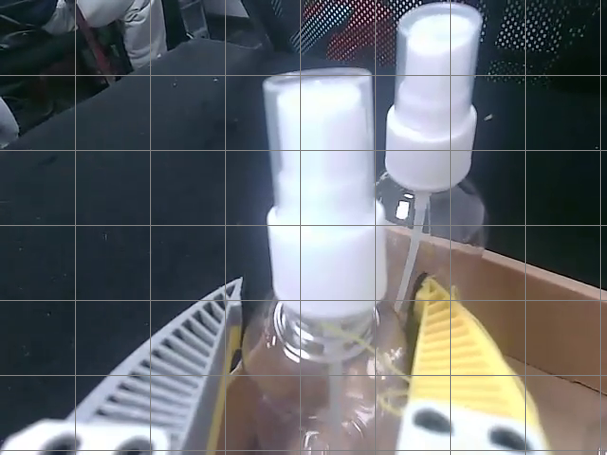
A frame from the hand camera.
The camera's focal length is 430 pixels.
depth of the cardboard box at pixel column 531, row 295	162 mm
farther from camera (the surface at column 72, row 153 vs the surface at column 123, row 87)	the surface at column 123, row 87
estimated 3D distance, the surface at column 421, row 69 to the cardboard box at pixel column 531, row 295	110 mm
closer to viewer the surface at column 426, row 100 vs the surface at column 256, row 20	the surface at column 426, row 100
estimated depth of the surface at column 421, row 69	93 mm
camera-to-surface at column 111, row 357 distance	218 mm
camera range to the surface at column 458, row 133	103 mm
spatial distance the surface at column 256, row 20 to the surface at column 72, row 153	229 mm
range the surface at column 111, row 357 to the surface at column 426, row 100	195 mm
